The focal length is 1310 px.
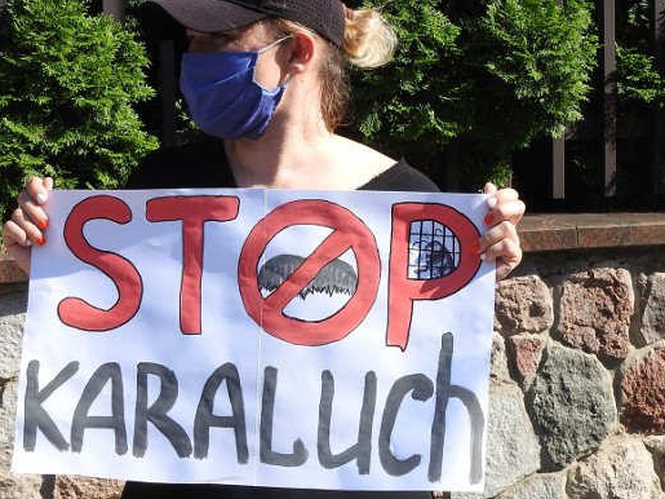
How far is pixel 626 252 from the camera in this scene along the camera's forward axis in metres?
4.01

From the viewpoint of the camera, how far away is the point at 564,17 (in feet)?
13.4

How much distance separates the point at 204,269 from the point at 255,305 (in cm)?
11

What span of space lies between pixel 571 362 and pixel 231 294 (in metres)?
1.98

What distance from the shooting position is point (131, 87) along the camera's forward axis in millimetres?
3649

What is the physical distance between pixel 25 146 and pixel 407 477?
5.85 feet

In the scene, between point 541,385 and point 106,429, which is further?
point 541,385

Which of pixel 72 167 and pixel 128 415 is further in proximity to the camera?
pixel 72 167

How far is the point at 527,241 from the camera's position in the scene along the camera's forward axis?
12.5 feet

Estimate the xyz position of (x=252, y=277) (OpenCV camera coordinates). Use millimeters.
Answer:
(-136, 47, 2224)

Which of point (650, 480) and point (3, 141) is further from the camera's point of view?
point (650, 480)

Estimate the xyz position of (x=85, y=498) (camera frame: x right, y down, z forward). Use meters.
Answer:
(-0.67, 0.67, 3.51)

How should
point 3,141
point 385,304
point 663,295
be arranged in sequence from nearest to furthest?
1. point 385,304
2. point 3,141
3. point 663,295

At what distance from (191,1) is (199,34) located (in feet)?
0.27

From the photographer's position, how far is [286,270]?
2.22 meters

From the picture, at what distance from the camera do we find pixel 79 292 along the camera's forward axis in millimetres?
2273

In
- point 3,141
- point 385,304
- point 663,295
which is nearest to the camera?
point 385,304

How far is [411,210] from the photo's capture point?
2206 millimetres

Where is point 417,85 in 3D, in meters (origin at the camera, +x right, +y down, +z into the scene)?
(0.26, -0.49, 3.97)

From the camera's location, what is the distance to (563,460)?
3.98 m

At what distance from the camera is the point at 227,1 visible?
7.23ft

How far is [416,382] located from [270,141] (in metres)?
0.49

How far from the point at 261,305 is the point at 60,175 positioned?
151 centimetres
